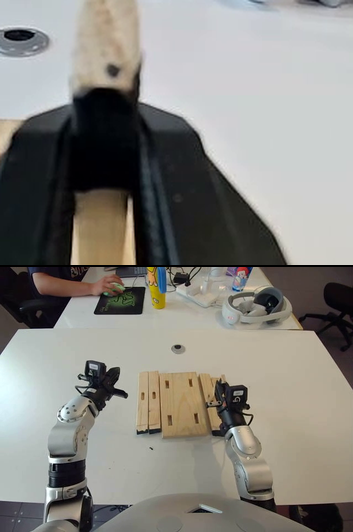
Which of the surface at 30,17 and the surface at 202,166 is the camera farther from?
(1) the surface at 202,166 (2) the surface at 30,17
(2) the surface at 30,17
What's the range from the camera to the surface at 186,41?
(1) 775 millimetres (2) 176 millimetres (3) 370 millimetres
(3) 370 millimetres
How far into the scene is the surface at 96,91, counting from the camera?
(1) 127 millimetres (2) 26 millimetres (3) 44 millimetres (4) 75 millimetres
(4) 75 millimetres
